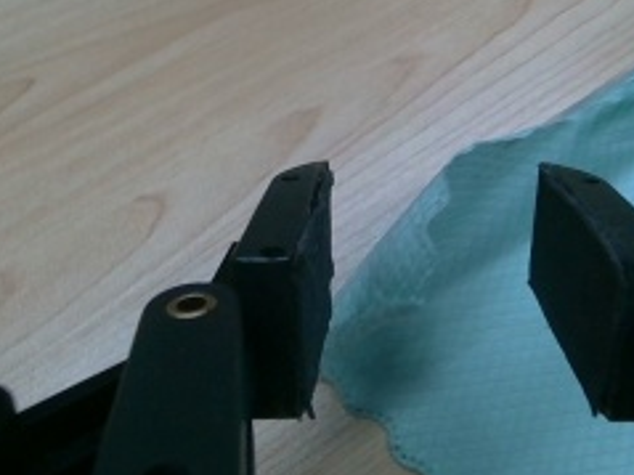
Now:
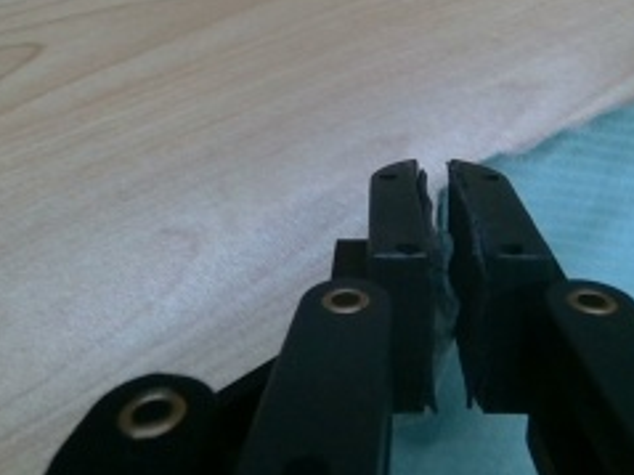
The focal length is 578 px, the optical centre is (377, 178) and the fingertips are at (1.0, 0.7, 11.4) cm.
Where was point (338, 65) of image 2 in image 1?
[263, 62]
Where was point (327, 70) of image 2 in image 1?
[255, 67]
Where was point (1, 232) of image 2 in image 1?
[15, 215]
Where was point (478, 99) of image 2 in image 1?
[373, 73]
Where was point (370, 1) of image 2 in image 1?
[284, 13]
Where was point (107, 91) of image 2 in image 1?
[87, 105]
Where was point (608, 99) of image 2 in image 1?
[475, 59]
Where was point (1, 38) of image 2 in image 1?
[2, 78]
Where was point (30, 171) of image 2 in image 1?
[33, 169]
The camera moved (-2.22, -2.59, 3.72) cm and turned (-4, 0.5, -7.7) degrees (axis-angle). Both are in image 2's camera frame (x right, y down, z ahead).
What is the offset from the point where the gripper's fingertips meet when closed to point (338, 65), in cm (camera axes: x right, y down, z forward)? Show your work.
Match in image 1: (263, 62)
Lens distortion: small
Corrected for the turn = (263, 62) rotated by (4, -0.5, 7.7) degrees = (275, 4)
Parallax in x = 275 - 338 = -63 px
Pixels from centre = 275 - 377 = -102 px
Depth = (focal length × move right - pixels from centre × move ahead) / parallax = (578 × (-2.22) - (-102) × 3.72) / (-63) = (-1283.16 - (-379.44)) / (-63) = -903.72 / (-63) = 14.3 cm
Right of the camera = (x - centre x) × depth / focal length = (338 - 377) × 14.3 / 578 = -1.0 cm
Down from the camera = (y - centre y) × depth / focal length = (65 - 178) × 14.3 / 578 = -2.8 cm
Offset = (right, down, depth) - fingertips = (-1.0, -2.8, 14.3) - (1.0, 0.7, 11.4) = (-2.0, -3.5, 2.9) cm
Between the fingers? no
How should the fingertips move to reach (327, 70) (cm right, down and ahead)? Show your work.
Match in image 1: (255, 67)
Lens distortion: small
Corrected for the turn = (255, 67) rotated by (4, -0.5, 7.7) degrees = (267, 8)
Parallax in y = 8 - 70 = -62 px
Pixels from centre = 8 - 178 = -170 px
Depth = (focal length × move down - pixels from centre × move ahead) / parallax = (578 × (-2.59) - (-170) × 3.72) / (-62) = (-1497.02 - (-632.4)) / (-62) = -864.62 / (-62) = 13.9 cm
Right of the camera = (x - centre x) × depth / focal length = (327 - 377) × 13.9 / 578 = -1.2 cm
Down from the camera = (y - centre y) × depth / focal length = (70 - 178) × 13.9 / 578 = -2.6 cm
Offset = (right, down, depth) - fingertips = (-1.2, -2.6, 13.9) - (1.0, 0.7, 11.4) = (-2.2, -3.3, 2.5) cm
Between the fingers? no
